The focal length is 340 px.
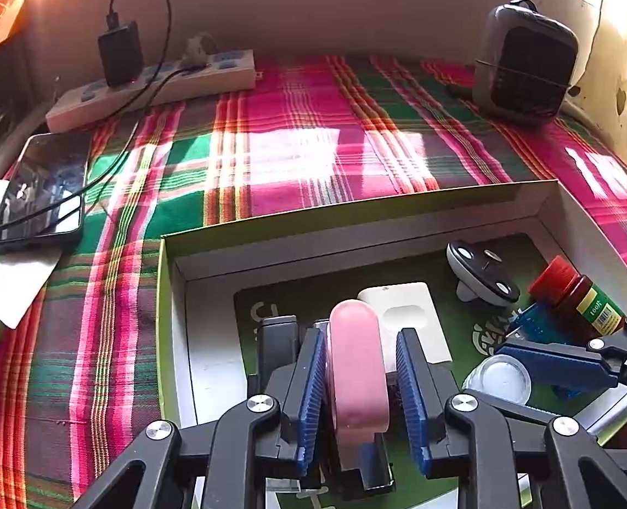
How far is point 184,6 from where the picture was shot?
13.29 inches

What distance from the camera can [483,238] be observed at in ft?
0.63

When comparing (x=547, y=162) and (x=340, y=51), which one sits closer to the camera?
(x=547, y=162)

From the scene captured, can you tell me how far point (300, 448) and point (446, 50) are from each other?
54.3 cm

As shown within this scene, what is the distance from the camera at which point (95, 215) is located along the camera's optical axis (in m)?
0.20

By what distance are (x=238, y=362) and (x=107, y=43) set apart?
0.35 meters

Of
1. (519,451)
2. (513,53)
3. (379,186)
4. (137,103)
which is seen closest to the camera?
(519,451)

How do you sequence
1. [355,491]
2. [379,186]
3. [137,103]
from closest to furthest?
1. [355,491]
2. [379,186]
3. [137,103]

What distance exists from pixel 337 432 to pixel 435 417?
43 millimetres

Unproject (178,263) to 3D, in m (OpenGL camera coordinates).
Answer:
(-0.067, -0.004, -0.158)

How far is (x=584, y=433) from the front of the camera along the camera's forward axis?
0.05 m

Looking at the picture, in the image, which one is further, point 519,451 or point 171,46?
point 171,46

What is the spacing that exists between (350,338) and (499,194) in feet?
0.45

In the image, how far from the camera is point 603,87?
37.8 centimetres

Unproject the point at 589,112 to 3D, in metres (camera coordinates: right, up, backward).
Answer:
(0.495, 0.265, -0.422)

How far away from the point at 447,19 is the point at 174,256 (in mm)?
489

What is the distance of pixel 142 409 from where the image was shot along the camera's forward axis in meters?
0.13

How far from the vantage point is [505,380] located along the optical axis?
118mm

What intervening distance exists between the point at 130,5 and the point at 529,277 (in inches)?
21.28

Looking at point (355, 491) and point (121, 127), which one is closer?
point (355, 491)

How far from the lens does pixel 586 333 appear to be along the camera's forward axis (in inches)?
4.90

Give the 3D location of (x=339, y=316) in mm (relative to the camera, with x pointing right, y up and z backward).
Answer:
(9, -22, -117)

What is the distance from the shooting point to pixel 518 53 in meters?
0.25
